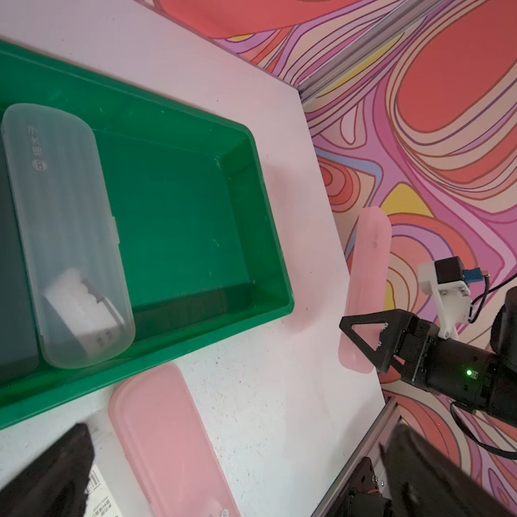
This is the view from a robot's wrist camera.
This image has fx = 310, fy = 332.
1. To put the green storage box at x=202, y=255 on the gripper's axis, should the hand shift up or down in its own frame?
down
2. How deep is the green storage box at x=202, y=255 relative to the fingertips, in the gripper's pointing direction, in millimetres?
291 millimetres
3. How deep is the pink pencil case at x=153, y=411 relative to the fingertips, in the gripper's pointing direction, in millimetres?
136 millimetres
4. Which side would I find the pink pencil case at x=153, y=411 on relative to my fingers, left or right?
left
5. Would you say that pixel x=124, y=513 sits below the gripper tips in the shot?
yes
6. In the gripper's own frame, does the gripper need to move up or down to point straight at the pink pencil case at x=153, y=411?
down
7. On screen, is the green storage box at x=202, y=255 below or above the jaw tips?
above
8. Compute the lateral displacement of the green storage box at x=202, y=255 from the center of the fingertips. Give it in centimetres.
left: 4.5 centimetres
